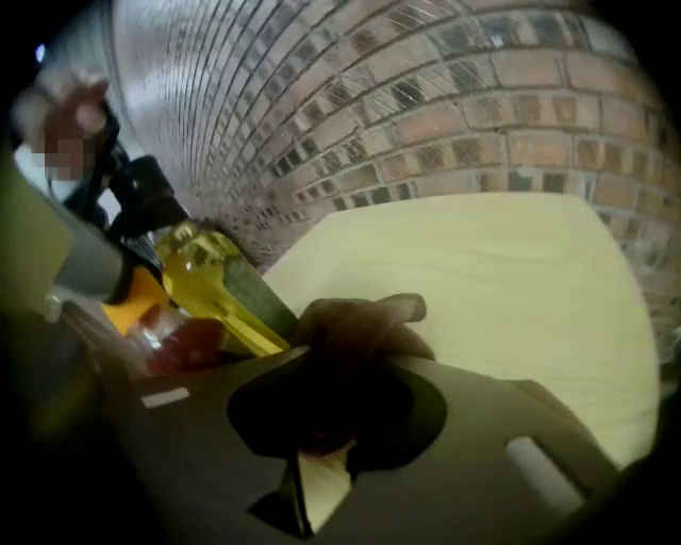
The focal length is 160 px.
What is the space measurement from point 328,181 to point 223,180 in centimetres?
74.4

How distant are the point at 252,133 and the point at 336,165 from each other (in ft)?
1.086

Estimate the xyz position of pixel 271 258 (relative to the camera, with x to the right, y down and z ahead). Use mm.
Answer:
(-548, -68, 1223)

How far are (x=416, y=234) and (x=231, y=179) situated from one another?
0.907 m

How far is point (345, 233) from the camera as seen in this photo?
0.336m

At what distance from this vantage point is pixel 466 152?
0.197 metres

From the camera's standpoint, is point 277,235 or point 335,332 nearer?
point 335,332

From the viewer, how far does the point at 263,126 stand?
357mm

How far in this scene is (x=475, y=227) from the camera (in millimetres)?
181

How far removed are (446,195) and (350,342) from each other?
0.336 m

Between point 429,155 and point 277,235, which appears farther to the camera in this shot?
point 277,235

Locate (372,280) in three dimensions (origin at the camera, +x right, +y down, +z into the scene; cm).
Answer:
(4.1, 1.8, 20.2)

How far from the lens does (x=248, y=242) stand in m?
1.301

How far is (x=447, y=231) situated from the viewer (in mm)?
202

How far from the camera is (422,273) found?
174 millimetres

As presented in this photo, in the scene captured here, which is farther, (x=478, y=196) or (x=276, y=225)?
(x=276, y=225)

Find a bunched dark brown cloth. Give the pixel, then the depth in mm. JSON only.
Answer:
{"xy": [362, 318], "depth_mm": 81}

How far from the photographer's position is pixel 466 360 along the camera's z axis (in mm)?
93
